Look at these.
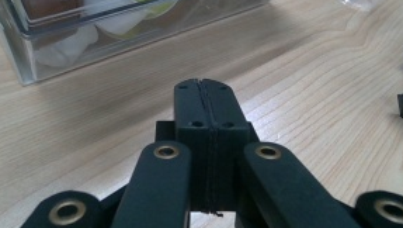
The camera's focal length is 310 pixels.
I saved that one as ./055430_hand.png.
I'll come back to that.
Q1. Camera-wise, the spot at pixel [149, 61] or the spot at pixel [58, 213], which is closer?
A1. spot at pixel [58, 213]

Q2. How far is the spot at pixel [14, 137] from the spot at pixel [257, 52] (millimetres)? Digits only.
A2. 207

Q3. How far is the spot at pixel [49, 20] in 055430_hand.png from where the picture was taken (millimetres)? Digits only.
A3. 140

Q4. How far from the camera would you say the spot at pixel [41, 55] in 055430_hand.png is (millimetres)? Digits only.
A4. 172

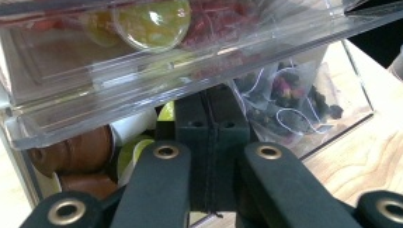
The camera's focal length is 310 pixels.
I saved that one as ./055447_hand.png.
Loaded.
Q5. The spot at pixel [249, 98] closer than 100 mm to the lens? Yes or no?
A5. No.

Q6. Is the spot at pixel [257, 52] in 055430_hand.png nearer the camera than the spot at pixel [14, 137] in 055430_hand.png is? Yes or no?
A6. No.

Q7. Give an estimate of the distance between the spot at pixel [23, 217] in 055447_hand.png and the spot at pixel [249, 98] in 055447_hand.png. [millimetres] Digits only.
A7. 193

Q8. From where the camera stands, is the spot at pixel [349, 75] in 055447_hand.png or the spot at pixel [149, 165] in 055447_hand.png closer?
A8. spot at pixel [149, 165] in 055447_hand.png

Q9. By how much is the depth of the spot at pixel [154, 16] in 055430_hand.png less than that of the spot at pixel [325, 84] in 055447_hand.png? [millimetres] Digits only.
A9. 73

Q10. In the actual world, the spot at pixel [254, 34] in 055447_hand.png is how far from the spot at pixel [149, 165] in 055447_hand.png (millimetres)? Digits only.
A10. 144

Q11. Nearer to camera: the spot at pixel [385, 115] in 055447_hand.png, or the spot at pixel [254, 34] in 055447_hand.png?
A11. spot at pixel [254, 34] in 055447_hand.png

